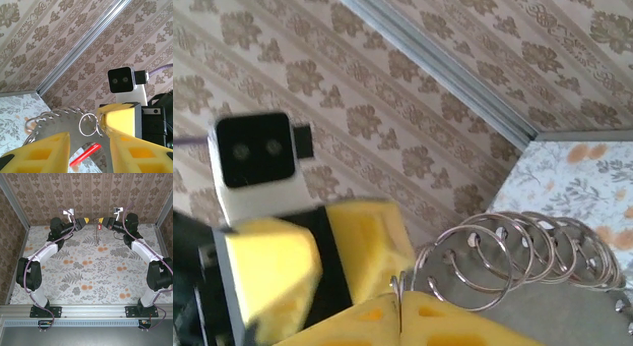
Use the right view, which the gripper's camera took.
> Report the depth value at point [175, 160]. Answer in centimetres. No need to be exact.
About 67 centimetres from the camera.
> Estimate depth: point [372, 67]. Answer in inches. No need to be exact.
About 30 inches.
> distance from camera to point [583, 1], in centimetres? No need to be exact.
Somewhere near 44 centimetres.
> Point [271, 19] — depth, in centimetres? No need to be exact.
The depth is 69 centimetres.
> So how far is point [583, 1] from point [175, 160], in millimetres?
It's about 658 millimetres.
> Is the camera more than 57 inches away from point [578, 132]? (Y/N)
N
